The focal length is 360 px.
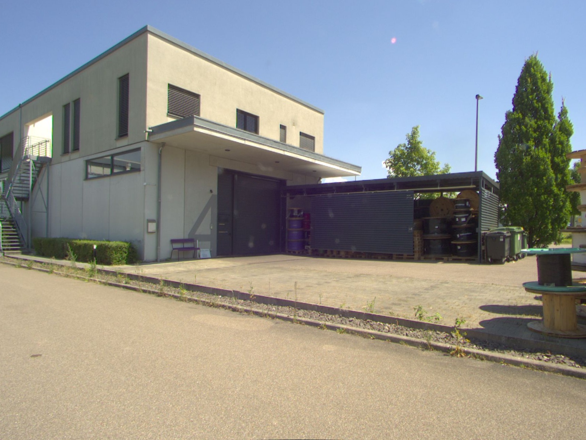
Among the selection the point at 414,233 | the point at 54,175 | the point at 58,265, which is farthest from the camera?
the point at 54,175

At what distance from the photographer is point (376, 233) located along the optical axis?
1690cm

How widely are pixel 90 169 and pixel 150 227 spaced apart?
653 cm

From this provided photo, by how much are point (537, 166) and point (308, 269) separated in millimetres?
12153

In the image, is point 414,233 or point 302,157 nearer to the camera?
point 414,233

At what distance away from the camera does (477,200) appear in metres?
15.6

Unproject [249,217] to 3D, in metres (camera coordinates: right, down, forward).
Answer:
(-2.32, -0.12, 19.62)

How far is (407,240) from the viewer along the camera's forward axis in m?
16.0

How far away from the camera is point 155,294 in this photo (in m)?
8.82

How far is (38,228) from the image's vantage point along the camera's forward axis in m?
22.5

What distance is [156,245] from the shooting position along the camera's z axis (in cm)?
1493

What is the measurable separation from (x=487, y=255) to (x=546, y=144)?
22.0 feet

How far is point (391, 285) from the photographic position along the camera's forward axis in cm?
906

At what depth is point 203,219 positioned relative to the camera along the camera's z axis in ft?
54.7

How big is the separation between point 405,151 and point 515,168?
348 inches

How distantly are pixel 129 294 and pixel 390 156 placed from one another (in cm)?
2008

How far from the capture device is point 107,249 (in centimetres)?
1397

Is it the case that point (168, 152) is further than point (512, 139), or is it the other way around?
point (512, 139)

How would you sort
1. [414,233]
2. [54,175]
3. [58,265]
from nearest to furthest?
1. [58,265]
2. [414,233]
3. [54,175]

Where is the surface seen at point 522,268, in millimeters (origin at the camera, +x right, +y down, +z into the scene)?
(8012, 1633, 12368)

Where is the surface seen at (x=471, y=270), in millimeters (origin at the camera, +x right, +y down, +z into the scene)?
(6081, 1655, 12051)

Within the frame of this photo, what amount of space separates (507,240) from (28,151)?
93.3 ft

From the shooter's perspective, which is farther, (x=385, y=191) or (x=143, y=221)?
(x=385, y=191)
